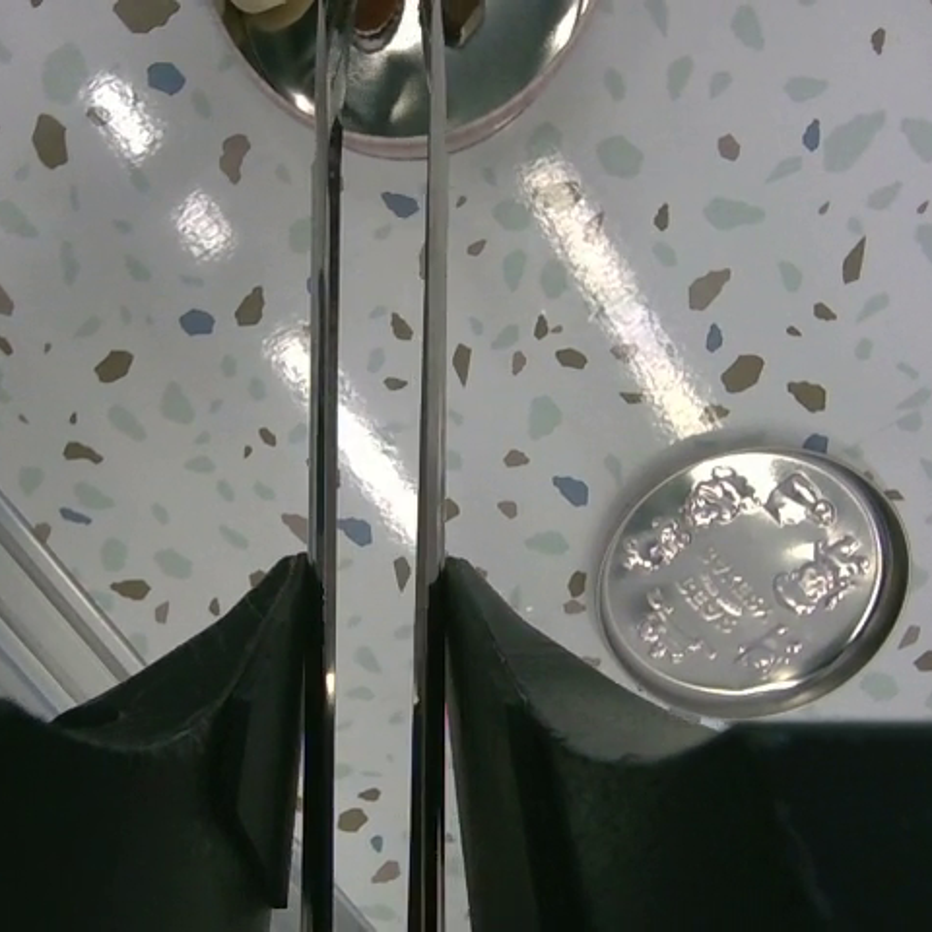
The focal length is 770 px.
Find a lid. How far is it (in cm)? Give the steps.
Position in the image: (746, 583)
Edges: (600, 584), (905, 584)
Size in the image = 905 - 600 = 305 px
True size: about 13.6 cm
Depth = focal length * true size / size in the image = 770 * 13.6 / 305 = 34.3 cm
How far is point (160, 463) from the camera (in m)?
0.37
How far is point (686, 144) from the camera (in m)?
0.30
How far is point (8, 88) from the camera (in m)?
0.32
